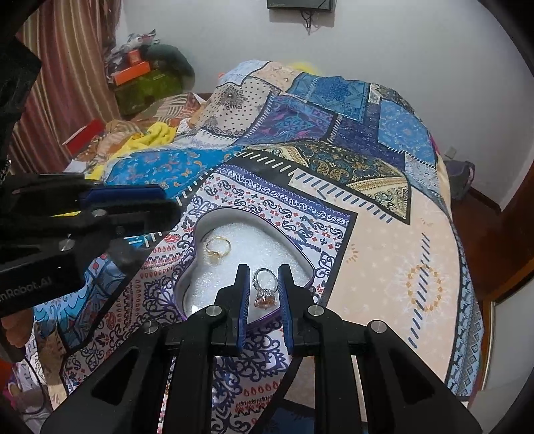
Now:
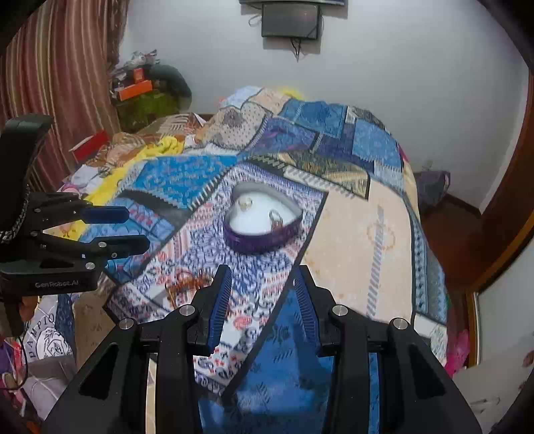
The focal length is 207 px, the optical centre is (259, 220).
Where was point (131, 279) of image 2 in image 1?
[81, 345]
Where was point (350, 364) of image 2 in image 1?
on the gripper
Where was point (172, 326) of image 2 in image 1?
on the gripper
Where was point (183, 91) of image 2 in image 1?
[185, 71]
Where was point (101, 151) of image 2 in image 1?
[93, 143]
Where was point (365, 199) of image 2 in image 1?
[407, 222]
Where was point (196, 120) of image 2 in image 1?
[195, 101]
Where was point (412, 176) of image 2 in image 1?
[445, 173]
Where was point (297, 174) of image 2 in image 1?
[310, 182]
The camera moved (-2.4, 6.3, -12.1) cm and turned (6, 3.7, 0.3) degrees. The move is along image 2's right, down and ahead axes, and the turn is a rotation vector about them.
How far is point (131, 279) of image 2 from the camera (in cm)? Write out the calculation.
Same point in image 1: (81, 345)
Lens distortion: too large to triangulate
Depth ≈ 21.3 cm
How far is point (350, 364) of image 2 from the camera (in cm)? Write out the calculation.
Same point in image 1: it moves with the camera, so can't triangulate
Depth ≈ 4.8 cm
